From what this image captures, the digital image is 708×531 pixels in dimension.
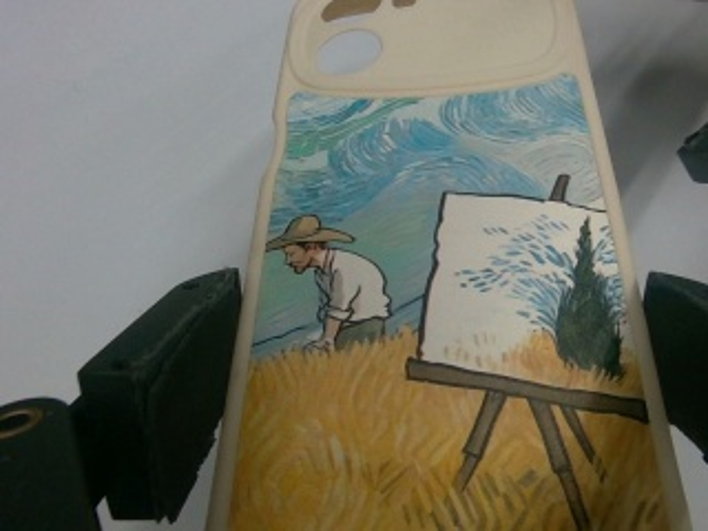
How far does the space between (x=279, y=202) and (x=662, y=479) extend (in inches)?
3.08

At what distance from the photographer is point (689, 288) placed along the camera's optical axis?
7.4cm

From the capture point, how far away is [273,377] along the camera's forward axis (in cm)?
8.1

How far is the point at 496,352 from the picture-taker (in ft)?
0.245

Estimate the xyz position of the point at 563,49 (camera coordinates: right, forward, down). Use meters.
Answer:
(0.046, 0.101, -0.047)

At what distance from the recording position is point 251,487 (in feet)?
0.242

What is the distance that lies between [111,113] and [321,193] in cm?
18.4

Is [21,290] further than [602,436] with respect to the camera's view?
Yes

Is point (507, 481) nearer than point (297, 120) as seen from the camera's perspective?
Yes

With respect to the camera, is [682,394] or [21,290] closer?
[682,394]

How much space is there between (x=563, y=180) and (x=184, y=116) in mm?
192

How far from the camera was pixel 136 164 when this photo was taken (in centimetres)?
21.9

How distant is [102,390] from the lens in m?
0.064

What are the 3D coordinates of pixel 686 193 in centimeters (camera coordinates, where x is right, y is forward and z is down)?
(14.1, 19.0, -3.1)

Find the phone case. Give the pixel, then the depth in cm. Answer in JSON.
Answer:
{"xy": [439, 332], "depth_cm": 7.8}

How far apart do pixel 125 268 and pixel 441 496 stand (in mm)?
166

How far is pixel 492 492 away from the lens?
0.219ft

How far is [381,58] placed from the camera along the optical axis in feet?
0.360
